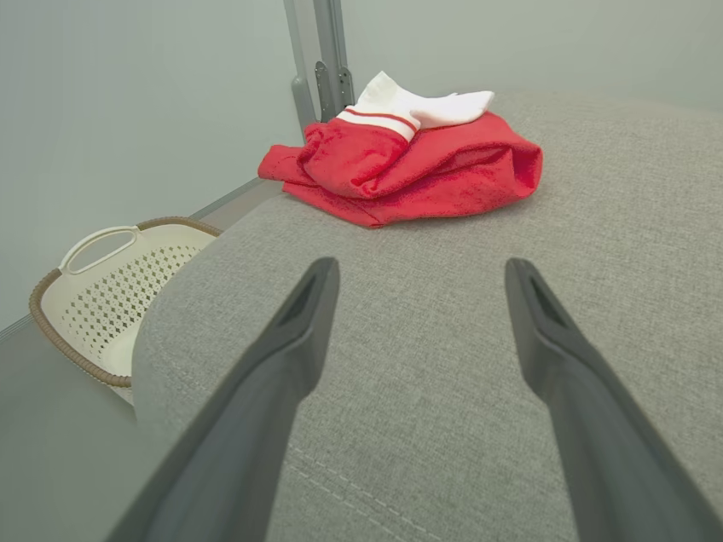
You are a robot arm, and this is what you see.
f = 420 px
Which is closer: the surface at (x=112, y=103), the surface at (x=390, y=51)?
Answer: the surface at (x=112, y=103)
Which of these two is further from the camera: the basket, the surface at (x=494, y=245)? If it isn't there, say not visible.
Answer: the basket
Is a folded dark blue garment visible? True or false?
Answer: false
Camera-to-surface at (x=274, y=264) range? Use centimeters.
Answer: 25.2cm
Locate the garment and estimate the distance from the camera (centimeters). If it isn't there, say not visible.
Answer: (x=419, y=169), 24.3cm
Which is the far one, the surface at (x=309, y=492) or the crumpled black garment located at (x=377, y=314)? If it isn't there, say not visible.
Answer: not visible
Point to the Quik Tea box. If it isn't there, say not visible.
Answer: not visible
